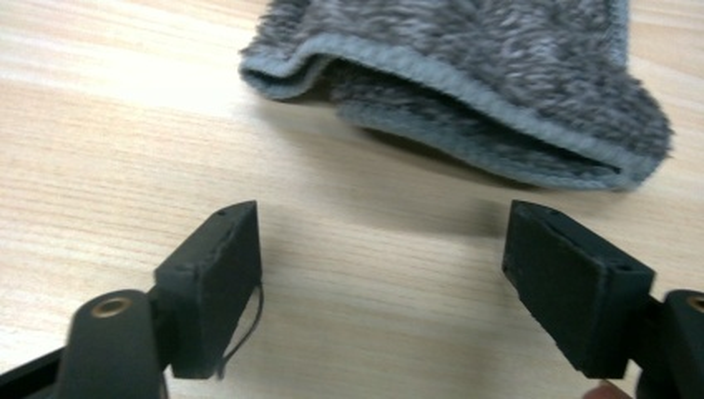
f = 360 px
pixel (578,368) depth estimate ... 66 mm
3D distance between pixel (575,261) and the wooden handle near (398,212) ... wooden handle not visible
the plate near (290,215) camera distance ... plate not found
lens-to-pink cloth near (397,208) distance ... no pink cloth visible
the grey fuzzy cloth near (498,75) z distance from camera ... 82 mm
